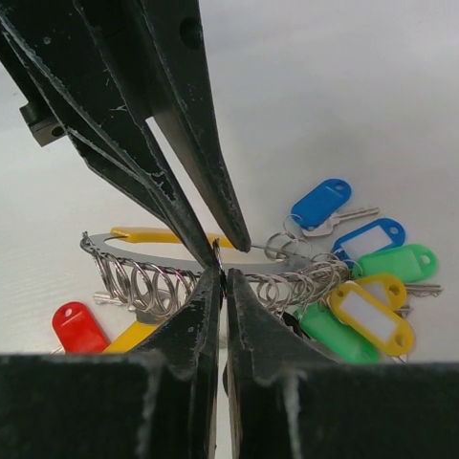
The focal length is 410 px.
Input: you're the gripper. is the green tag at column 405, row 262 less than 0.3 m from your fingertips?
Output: Yes
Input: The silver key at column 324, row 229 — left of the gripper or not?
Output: No
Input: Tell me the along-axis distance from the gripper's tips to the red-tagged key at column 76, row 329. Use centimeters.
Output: 3 cm
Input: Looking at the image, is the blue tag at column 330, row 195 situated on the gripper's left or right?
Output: Right
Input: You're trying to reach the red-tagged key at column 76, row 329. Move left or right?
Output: Left
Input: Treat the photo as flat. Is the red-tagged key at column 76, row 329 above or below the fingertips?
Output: Below
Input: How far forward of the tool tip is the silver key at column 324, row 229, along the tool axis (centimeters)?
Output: 9 cm
